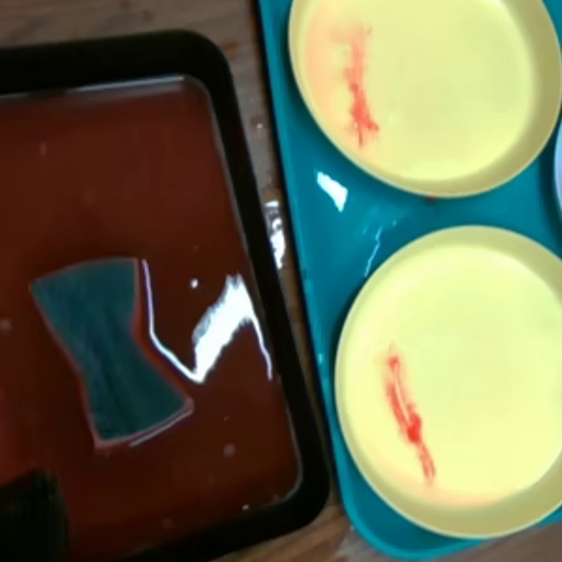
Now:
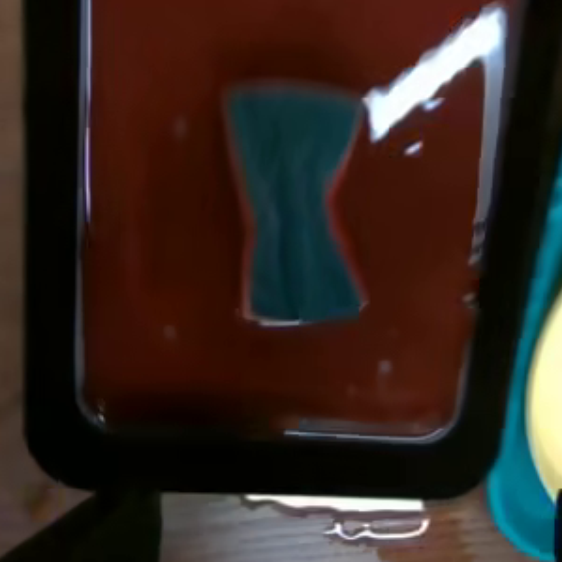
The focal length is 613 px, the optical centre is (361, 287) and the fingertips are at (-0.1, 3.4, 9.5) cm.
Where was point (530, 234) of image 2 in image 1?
[296, 315]
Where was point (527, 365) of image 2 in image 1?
[338, 416]
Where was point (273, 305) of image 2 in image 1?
[114, 425]
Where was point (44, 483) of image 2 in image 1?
out of view
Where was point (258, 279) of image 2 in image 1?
[97, 410]
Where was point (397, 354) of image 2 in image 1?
[236, 435]
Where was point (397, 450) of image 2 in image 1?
[263, 513]
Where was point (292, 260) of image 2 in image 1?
[117, 386]
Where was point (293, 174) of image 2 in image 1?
[97, 325]
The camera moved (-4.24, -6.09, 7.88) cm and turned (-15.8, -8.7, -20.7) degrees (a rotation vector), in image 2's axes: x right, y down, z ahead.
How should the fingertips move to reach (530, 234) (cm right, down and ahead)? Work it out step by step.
In image 1: (296, 315)
Lens distortion: small
With the camera's turn undone = (296, 315) rotated by (15.8, 8.7, 20.7) degrees = (413, 138)
Shift in x = 413 − 530 = -117 px
Pixels from centre = 413 − 361 = 52 px
Depth = (focal length × move right − pixels from centre × move ahead) ÷ shift = (613 × (-4.24) − 52 × 7.88) ÷ (-117) = (-2599.12 − 409.76) ÷ (-117) = -3008.88 ÷ (-117) = 25.7 cm
Right of the camera = (x − centre x) × depth ÷ focal length = (530 − 361) × 25.7 ÷ 613 = 7.1 cm
Down from the camera = (y − centre y) × depth ÷ focal length = (234 − 287) × 25.7 ÷ 613 = -2.2 cm
Offset = (right, down, depth) − fingertips = (7.1, -2.2, 25.7) − (-0.1, 3.4, 9.5) = (7.2, -5.6, 16.2) cm
If I closed now, would that point be between the fingertips? no
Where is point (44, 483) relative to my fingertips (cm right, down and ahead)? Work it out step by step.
In image 1: out of view, so can't triangulate
Estimated depth ≈ 27.2 cm
Right of the camera ≈ -14.2 cm
Down from the camera ≈ 8.8 cm
Offset = (right, down, depth) − fingertips = (-14.2, 8.8, 27.2) − (-0.1, 3.4, 9.5) = (-14.1, 5.4, 17.7) cm
If I closed now, would that point be between the fingertips? no
